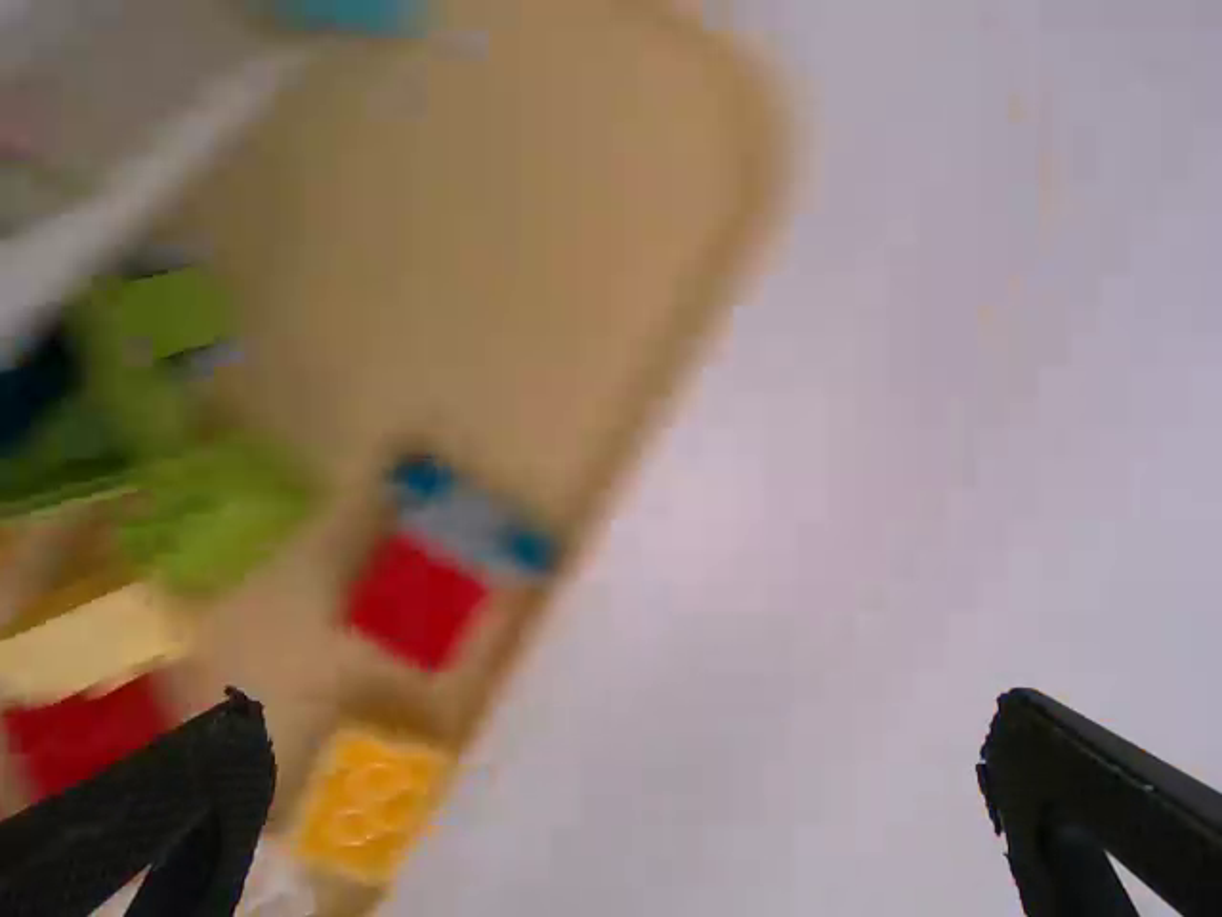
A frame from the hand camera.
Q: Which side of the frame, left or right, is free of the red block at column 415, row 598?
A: Right.
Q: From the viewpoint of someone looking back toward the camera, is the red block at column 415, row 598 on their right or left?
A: Right.
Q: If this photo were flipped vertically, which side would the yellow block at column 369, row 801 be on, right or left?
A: Left.
